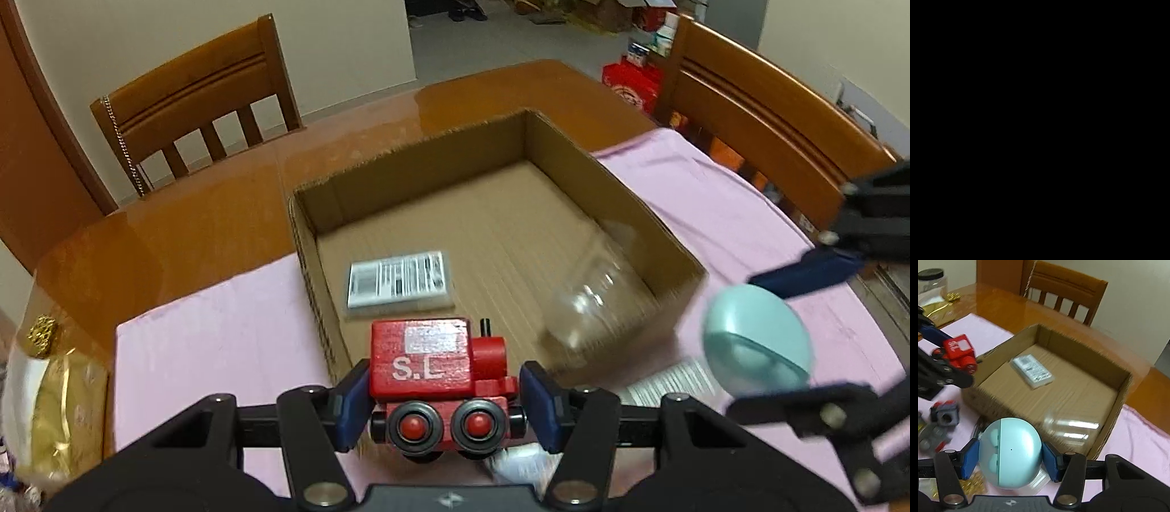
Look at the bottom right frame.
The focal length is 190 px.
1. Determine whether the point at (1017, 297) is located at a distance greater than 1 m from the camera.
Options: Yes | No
No
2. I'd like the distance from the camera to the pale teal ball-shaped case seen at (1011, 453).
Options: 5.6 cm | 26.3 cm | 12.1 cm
12.1 cm
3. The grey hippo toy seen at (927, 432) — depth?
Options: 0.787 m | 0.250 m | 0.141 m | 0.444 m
0.250 m
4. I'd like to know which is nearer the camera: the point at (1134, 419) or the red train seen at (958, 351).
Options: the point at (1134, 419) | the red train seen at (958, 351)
the red train seen at (958, 351)
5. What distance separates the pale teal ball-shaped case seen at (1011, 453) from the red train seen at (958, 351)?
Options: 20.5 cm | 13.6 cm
13.6 cm
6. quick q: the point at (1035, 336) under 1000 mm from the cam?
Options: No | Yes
Yes
